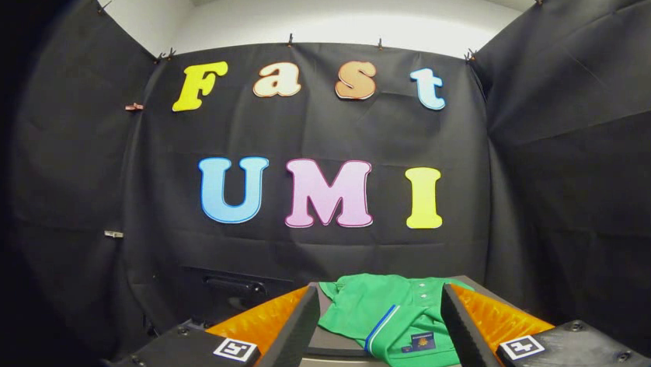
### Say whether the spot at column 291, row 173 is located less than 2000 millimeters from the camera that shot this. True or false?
True

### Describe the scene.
A two-fingered gripper with orange parts and black-and-white square markers reaches towards a green garment lying on a surface. Behind it, black cloth is clipped up as a backdrop, with colourful letters spelling "Fast UMI".

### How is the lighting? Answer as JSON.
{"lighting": "bright at the top, with a dark backdrop and dark left edge"}

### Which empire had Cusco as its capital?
The Inca Empire

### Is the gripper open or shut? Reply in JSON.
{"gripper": "open"}

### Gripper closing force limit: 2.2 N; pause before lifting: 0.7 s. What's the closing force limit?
The closing force limit is 2.2 N.

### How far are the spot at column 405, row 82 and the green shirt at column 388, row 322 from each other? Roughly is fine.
Around 1233 millimeters, point to point.

